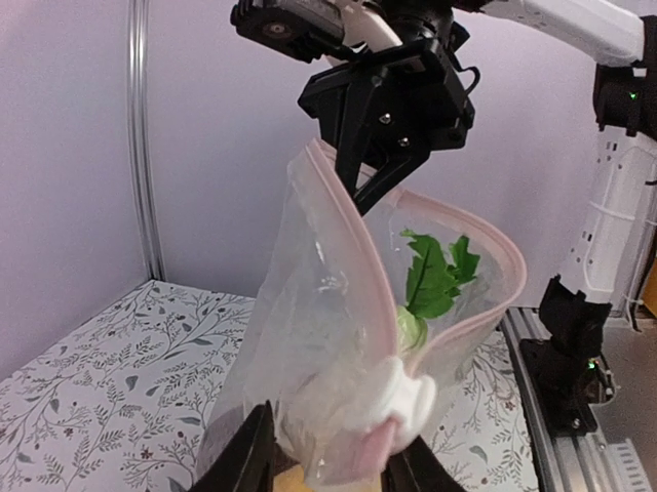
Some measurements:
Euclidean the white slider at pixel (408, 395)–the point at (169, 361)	474 mm
